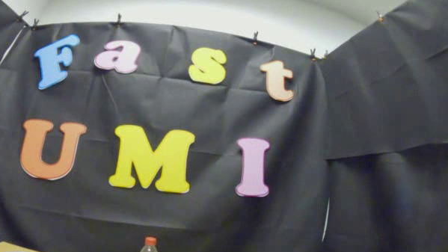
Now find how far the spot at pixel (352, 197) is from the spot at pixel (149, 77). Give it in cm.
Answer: 114.1 centimeters.
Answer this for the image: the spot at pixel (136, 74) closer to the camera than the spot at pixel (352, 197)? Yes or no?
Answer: No.
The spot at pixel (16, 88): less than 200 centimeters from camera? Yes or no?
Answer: Yes.
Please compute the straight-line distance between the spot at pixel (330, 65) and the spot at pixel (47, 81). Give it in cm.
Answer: 152.9 centimeters.
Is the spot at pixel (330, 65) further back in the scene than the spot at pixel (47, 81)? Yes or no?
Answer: Yes.
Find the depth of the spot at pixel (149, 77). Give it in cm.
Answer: 111.8 centimeters.
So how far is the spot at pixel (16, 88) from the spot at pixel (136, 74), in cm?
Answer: 65.1 centimeters.
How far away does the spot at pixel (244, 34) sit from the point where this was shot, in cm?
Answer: 133.8 centimeters.
